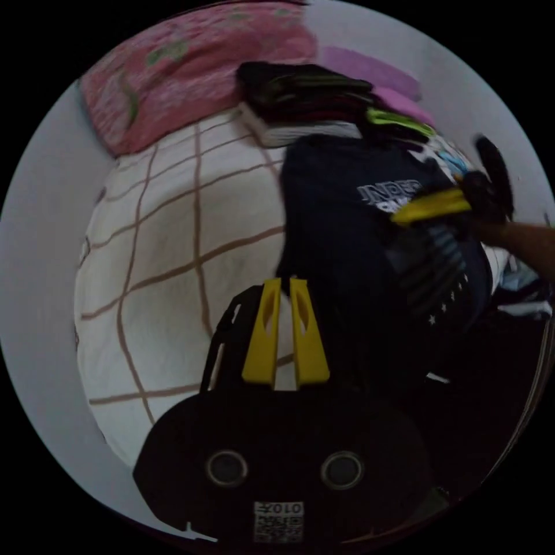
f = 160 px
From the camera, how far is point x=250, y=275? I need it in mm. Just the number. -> 263
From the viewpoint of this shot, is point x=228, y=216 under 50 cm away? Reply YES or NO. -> YES
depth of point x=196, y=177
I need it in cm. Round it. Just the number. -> 34
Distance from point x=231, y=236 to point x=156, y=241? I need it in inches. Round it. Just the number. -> 7
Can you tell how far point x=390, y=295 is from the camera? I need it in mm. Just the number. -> 240
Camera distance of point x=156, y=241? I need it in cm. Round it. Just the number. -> 29
